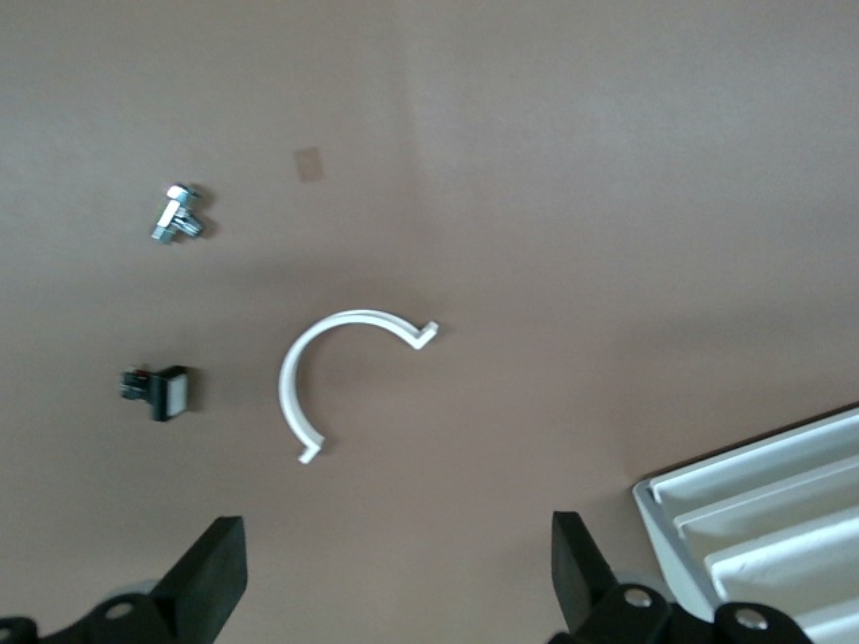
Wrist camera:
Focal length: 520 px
Input: Does the end effector need a leftward or rightward shift to align with the white hook at column 291, row 369?
Output: Left
Input: Is the white hook at column 291, row 369 beyond where the jaws end up after a 700 millimeters advance along their pointing direction?
Output: No
